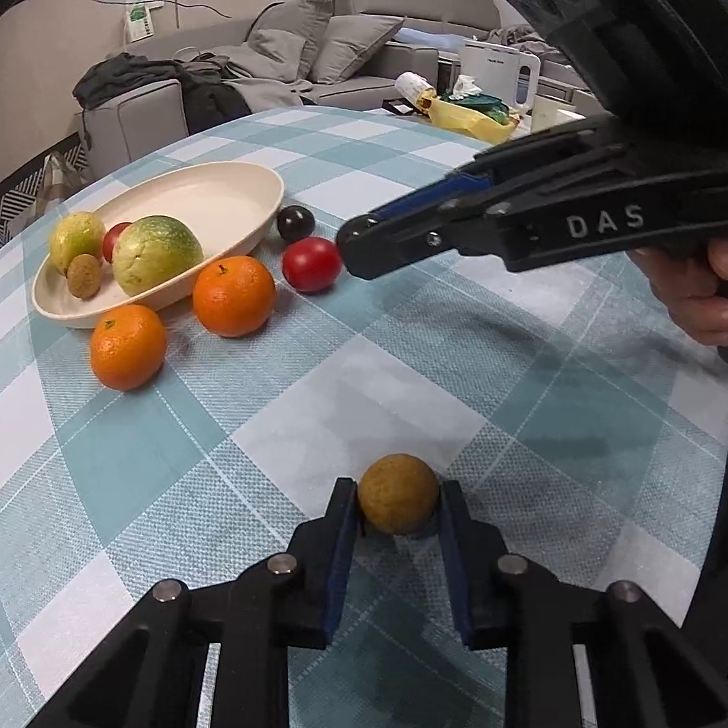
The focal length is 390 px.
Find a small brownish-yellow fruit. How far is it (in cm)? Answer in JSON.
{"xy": [399, 489], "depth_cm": 11.0}
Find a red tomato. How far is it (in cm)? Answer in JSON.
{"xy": [312, 263], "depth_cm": 17.9}
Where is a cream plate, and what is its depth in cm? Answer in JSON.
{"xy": [228, 201], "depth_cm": 25.9}
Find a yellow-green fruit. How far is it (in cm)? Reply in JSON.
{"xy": [87, 232], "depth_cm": 18.1}
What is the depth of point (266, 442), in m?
0.144
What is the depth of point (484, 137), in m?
0.588
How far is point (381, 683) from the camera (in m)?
0.095
